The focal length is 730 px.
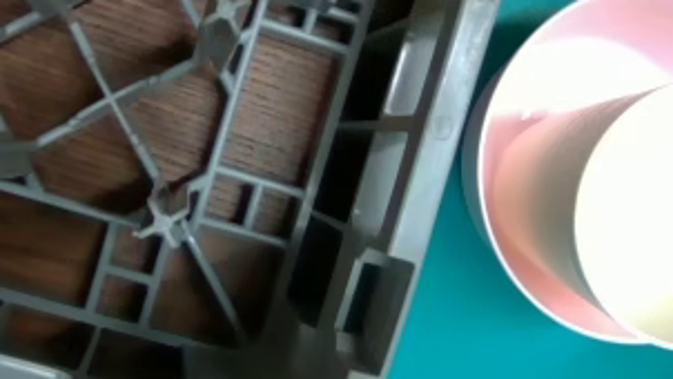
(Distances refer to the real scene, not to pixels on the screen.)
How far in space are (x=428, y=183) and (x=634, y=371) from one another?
180 millimetres

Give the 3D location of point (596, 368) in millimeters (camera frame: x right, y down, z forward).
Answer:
(105, 73, 301)

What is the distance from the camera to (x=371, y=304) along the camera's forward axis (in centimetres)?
19.2

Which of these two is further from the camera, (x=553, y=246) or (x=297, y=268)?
(x=297, y=268)

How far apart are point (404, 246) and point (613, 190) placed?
67 millimetres

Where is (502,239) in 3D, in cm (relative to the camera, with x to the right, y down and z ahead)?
(5.3, 1.6, 23.7)

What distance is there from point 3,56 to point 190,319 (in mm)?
113

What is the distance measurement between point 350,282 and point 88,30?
134 mm

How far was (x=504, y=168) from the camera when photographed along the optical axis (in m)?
0.243

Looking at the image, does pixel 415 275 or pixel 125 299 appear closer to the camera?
pixel 415 275

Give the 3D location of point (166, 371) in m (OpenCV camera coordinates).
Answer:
(-0.057, 0.060, 0.237)

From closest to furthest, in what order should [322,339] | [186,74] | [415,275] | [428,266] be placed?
[415,275]
[322,339]
[186,74]
[428,266]

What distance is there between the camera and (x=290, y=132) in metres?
0.263

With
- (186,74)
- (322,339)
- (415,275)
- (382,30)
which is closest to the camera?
(415,275)

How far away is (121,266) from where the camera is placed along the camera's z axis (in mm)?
249

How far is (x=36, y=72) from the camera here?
0.810ft

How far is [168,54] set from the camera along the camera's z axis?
0.844ft

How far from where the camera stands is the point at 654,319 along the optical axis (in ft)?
0.683

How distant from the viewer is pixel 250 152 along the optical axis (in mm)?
261

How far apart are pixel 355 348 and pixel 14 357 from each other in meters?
0.094

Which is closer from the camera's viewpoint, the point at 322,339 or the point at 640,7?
the point at 322,339

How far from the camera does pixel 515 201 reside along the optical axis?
0.783ft
